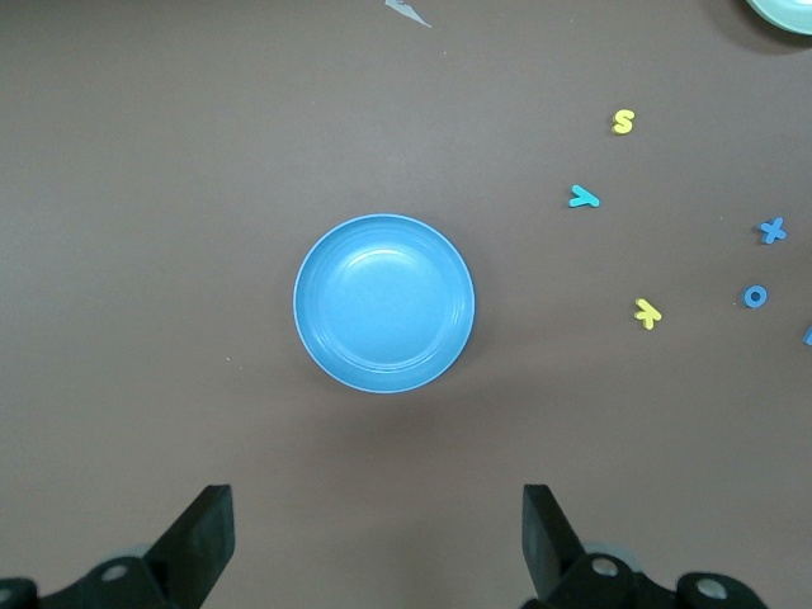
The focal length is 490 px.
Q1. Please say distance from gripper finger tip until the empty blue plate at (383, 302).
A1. 39.5 centimetres

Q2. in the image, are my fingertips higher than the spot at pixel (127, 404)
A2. no

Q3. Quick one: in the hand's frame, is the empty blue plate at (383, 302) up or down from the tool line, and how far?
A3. 3.6 centimetres up

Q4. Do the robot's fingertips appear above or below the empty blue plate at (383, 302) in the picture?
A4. below

